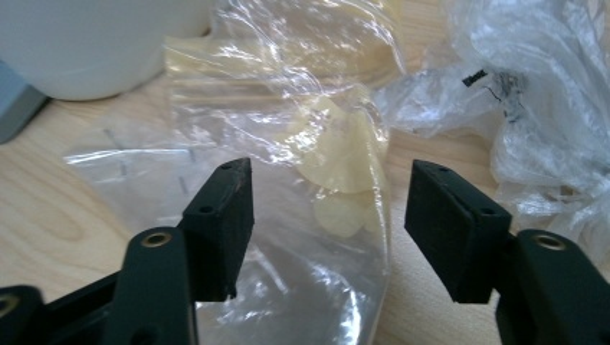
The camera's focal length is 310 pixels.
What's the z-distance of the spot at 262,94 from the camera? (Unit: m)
The depth is 0.148 meters.
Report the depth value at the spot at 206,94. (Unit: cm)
The depth is 15.2 centimeters.
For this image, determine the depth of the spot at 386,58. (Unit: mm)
I'd estimate 149 millimeters.
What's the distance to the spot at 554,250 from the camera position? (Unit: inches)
2.4 inches, roughly.
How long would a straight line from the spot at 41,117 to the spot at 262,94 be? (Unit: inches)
Estimated: 4.5 inches.
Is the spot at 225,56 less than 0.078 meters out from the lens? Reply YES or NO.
NO
